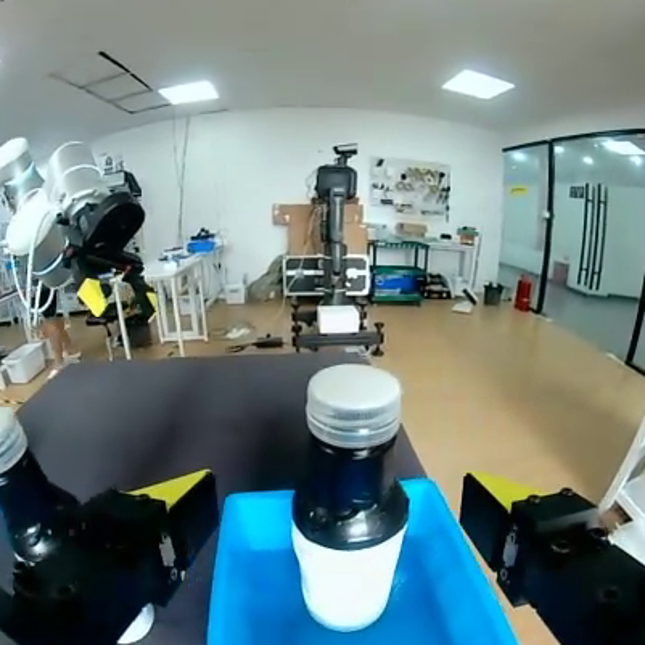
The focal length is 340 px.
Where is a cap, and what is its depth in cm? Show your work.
Position in the image: (353, 409)
Endpoints: (308, 406), (399, 406)
Apparent size = 399 − 308 = 91 px
Real size ≈ 3.7 cm
Distance from the camera = focal length × real size ÷ apparent size = 340 × 3.7 ÷ 91 = 13.8 cm
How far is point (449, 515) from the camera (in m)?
0.226
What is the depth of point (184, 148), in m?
3.334
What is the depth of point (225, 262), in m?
3.988
